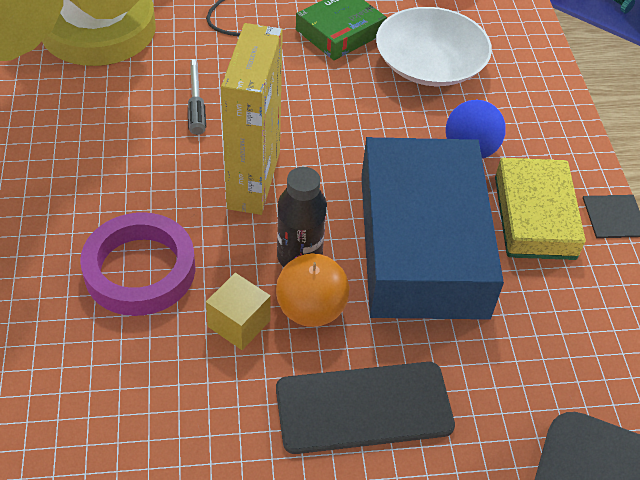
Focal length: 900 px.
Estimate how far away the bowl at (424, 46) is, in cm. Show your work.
True size ≈ 13.5 cm
Edges: (377, 46), (490, 46)
Apparent size = 490 - 377 = 113 px
Distance = focal length · true size / apparent size = 900 · 13.5 / 113 = 107.5 cm
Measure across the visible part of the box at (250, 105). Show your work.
True size ≈ 19.0 cm
Edges: (248, 212), (252, 24)
Apparent size = √((252 - 248)² + (212 - 24)²) = 188 px
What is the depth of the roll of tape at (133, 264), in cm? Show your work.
True size ≈ 10.4 cm
Edges: (83, 275), (193, 253)
Apparent size = √((193 - 83)² + (275 - 253)²) = 112 px
Distance = focal length · true size / apparent size = 900 · 10.4 / 112 = 83.6 cm
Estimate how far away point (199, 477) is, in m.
0.751
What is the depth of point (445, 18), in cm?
110.9
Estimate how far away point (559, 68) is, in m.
1.098
